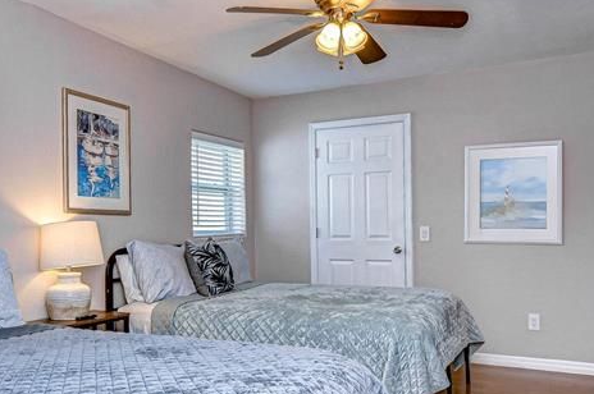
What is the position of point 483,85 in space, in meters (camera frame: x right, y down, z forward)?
(1.52, -0.92, 5.01)

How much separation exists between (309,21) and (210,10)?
60cm

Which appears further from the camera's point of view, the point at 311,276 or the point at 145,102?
the point at 311,276

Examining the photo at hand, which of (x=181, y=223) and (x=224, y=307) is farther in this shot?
(x=181, y=223)

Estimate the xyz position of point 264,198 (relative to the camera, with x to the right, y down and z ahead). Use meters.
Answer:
(-0.34, 0.02, 5.86)

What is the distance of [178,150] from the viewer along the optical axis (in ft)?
15.4

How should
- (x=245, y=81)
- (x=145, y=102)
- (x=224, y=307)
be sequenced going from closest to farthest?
(x=224, y=307) < (x=145, y=102) < (x=245, y=81)

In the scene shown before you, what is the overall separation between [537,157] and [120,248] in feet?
10.7

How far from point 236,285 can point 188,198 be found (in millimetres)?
884

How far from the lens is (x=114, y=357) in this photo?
81.0 inches

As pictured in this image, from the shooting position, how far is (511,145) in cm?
491

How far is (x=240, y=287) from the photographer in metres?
4.39

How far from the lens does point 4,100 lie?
3126mm

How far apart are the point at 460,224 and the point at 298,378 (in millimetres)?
3567

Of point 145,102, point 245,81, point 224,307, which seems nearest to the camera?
point 224,307

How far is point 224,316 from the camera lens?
10.9 feet

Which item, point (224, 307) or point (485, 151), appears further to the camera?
point (485, 151)

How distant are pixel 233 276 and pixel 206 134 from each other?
1.40m

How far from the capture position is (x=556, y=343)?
4754mm

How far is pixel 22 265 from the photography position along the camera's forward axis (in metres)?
3.21

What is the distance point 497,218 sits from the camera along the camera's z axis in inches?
195

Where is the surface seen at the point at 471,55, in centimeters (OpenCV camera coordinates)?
(132, -108, 464)

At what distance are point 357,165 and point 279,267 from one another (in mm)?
1257
